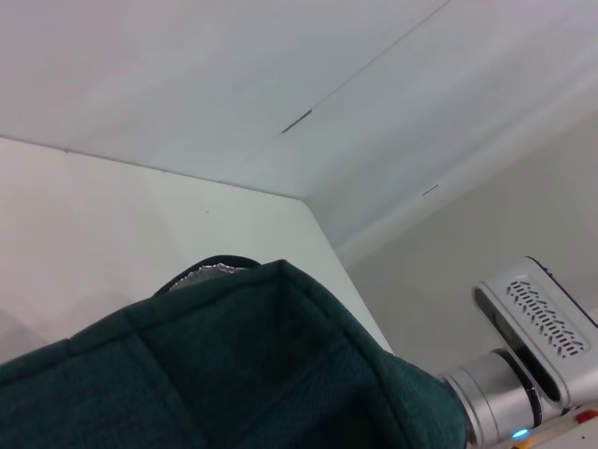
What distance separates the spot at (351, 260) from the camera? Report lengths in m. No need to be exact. 1.48 meters
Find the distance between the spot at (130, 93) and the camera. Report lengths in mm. 445 millimeters
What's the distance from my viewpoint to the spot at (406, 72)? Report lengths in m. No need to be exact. 0.65 meters
